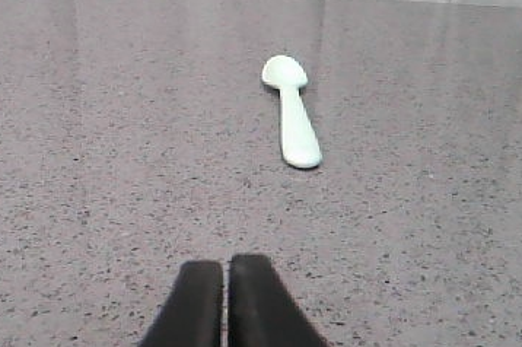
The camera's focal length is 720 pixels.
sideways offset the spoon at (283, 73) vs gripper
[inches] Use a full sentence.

Centering the tool tip on the spoon at (283, 73) calls for a sideways translation of 2.1 in to the right.

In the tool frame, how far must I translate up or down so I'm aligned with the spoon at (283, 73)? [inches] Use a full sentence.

The gripper's vertical error to the spoon at (283, 73), expressed in its own frame, is 3.3 in down.

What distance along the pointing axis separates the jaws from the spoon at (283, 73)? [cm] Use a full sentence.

The approach depth from the fingertips to the spoon at (283, 73) is about 38.9 cm.

